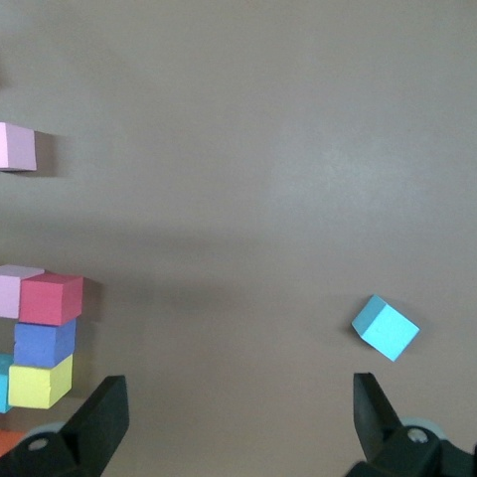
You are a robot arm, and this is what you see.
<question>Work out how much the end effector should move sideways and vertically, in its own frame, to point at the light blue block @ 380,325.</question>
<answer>right 0.169 meters, then down 0.099 meters</answer>
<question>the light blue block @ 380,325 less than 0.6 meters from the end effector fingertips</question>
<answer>yes</answer>
